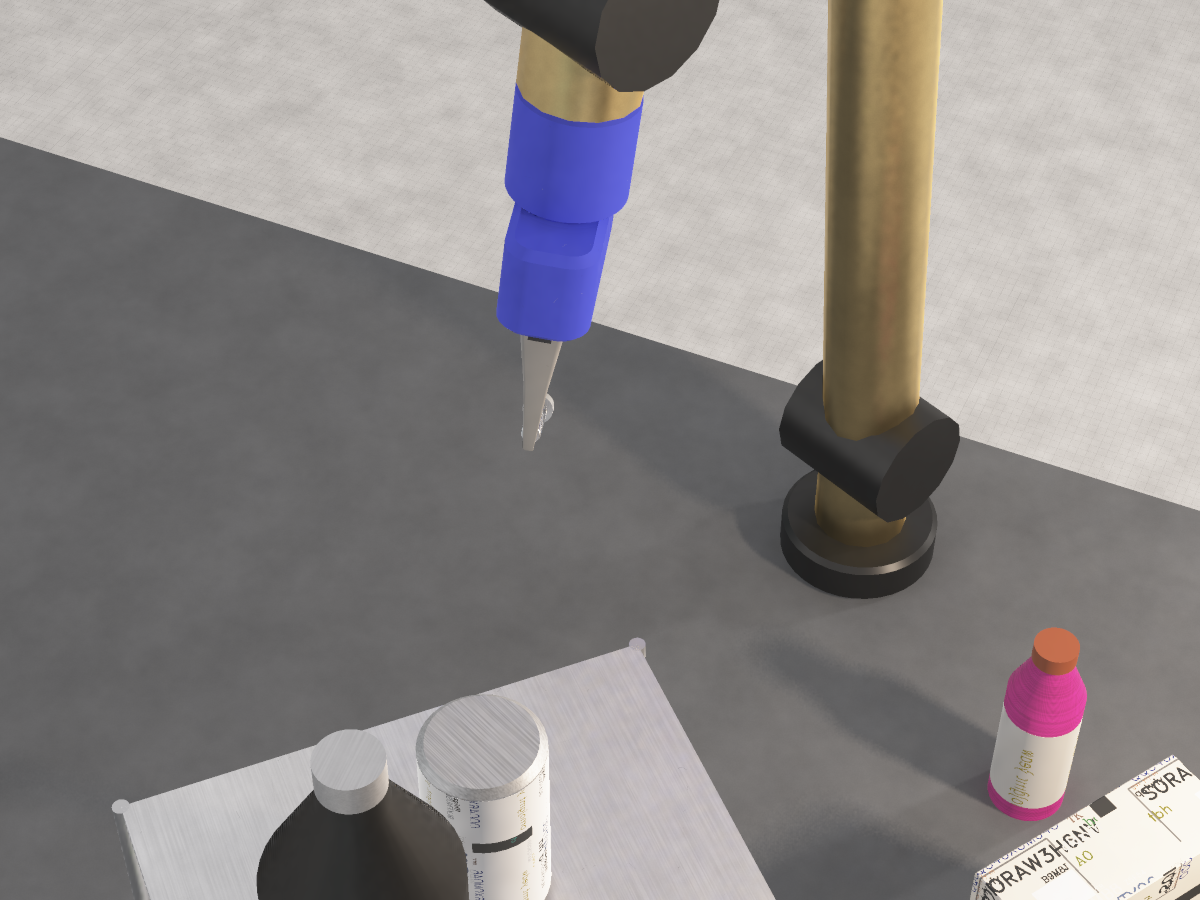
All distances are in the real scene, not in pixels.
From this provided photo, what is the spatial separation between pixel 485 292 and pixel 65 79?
1777 millimetres

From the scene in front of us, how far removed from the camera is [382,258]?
207.5 cm

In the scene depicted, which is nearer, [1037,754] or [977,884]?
[977,884]

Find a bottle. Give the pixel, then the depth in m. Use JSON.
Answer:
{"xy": [1038, 729], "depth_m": 1.588}

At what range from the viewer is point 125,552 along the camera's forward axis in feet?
6.017

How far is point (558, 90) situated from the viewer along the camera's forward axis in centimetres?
124.8

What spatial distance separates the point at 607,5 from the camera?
117.9cm

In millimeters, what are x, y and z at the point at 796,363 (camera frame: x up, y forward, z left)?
(115, 3182, -262)

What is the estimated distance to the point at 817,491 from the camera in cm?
179.9

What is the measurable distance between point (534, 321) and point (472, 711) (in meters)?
0.231

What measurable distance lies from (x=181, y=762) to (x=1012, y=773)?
0.583m

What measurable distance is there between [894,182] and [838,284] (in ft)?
0.354

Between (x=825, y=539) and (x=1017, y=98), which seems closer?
(x=825, y=539)

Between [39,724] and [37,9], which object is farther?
[37,9]

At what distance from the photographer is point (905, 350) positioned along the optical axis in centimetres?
164.7

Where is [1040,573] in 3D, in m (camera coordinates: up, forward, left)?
(-0.094, 1.821, -0.337)

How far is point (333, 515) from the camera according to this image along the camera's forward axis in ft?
6.108

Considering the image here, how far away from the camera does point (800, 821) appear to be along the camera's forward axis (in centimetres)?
166.0
